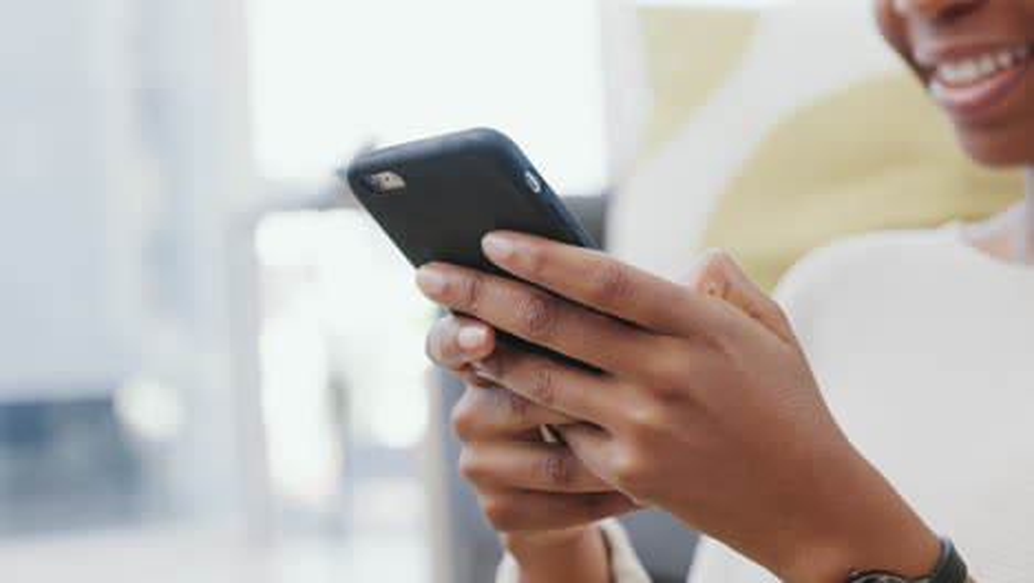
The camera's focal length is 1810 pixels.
Prompt: Checking: how far is the black smartphone at 460,202 from my camera right now in cm?
Response: 62

